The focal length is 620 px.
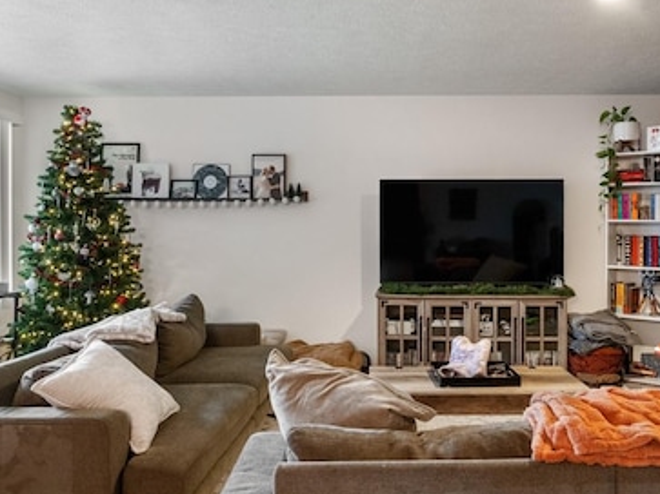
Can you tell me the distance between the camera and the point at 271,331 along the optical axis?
18.0 ft

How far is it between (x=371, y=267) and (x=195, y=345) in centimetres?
192

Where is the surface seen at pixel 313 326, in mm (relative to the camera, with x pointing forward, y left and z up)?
(5690, 135, -716)

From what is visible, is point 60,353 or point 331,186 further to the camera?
point 331,186

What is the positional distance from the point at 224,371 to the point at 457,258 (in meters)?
2.31

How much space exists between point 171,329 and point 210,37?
187cm

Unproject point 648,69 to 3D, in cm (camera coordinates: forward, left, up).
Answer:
(452, -244, 136)

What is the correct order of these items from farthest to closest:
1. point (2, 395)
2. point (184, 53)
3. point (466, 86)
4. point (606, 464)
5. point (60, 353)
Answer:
point (466, 86) > point (184, 53) > point (60, 353) > point (2, 395) > point (606, 464)

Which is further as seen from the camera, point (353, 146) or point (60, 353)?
point (353, 146)

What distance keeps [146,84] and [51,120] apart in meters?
1.21

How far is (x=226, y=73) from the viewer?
191 inches

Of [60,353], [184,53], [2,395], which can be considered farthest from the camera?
[184,53]

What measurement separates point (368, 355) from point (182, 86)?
284 cm

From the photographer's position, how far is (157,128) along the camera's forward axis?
576cm

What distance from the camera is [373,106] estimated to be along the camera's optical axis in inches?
219

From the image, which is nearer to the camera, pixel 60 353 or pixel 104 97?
pixel 60 353

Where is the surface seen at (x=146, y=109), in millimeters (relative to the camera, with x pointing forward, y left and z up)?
(5752, 1660, 1260)

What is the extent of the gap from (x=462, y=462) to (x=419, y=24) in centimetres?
275

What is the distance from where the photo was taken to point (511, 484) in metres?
1.56

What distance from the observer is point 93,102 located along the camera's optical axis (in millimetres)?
5804

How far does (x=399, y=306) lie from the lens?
516 cm

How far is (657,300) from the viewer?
5.07 m

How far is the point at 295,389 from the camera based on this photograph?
6.52ft
